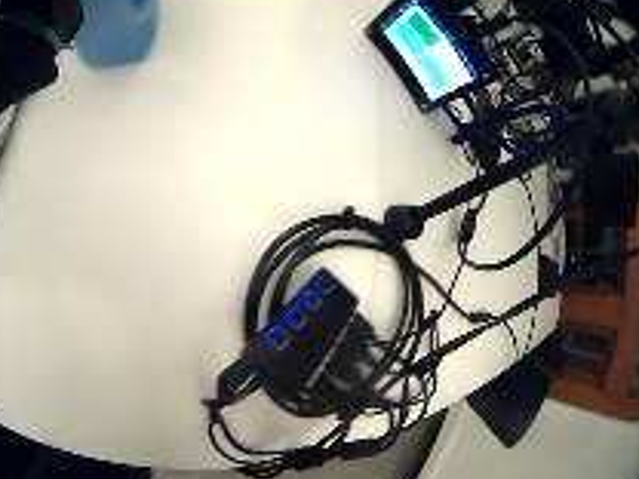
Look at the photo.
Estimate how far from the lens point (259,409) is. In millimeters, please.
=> 151
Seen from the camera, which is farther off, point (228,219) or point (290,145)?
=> point (290,145)
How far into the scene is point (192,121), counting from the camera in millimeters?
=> 147
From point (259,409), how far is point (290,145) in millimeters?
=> 215
